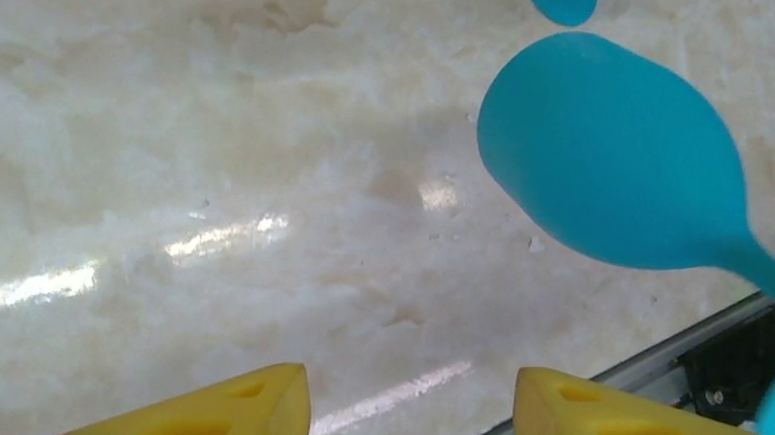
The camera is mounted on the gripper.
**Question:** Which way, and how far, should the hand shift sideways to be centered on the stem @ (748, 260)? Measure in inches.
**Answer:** 3.6 inches right.

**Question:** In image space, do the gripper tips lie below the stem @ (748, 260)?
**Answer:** Yes.

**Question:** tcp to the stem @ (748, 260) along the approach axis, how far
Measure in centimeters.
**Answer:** Approx. 5.3 centimeters.

